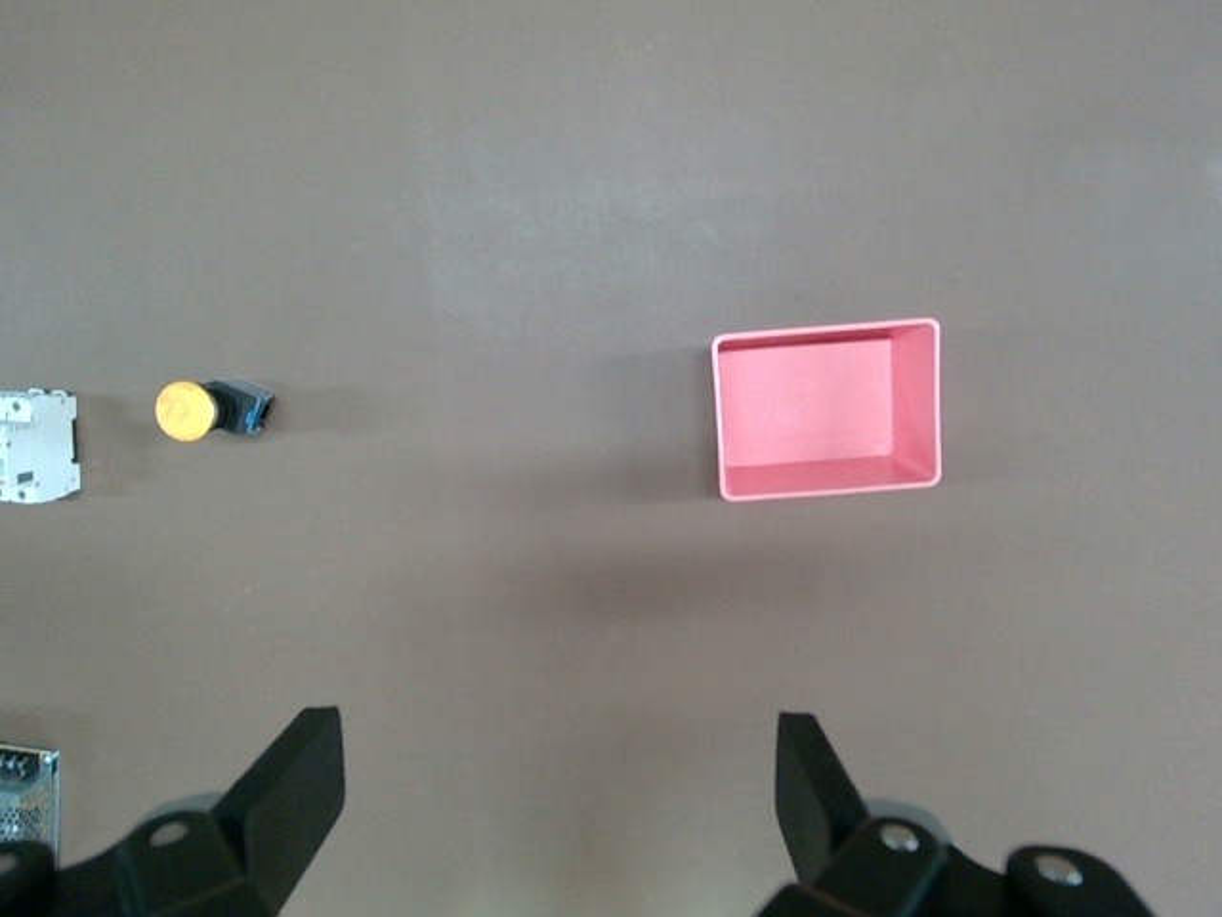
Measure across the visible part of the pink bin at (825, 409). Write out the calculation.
True span ≈ 15.1 cm
Edges: (717, 417), (938, 402)
Apparent span = sqrt((938 - 717)^2 + (417 - 402)^2) = 222 px
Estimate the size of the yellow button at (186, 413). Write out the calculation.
True span ≈ 3.9 cm
Edges: (163, 390), (206, 433)
Apparent span = sqrt((206 - 163)^2 + (433 - 390)^2) = 61 px
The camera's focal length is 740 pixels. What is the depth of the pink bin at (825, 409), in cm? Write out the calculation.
Distance from the camera = focal length * true span / apparent span = 740 * 15.1 / 222 = 50.3 cm
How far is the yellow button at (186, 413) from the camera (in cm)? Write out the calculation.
Distance from the camera = focal length * true span / apparent span = 740 * 3.9 / 61 = 47.3 cm
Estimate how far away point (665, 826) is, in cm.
60.3
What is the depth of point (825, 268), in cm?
52.5
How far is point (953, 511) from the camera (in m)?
0.55
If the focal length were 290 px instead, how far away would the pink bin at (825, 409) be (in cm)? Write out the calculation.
Distance from the camera = focal length * true span / apparent span = 290 * 15.1 / 222 = 19.7 cm
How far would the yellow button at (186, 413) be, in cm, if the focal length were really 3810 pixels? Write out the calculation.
Distance from the camera = focal length * true span / apparent span = 3810 * 3.9 / 61 = 243.6 cm
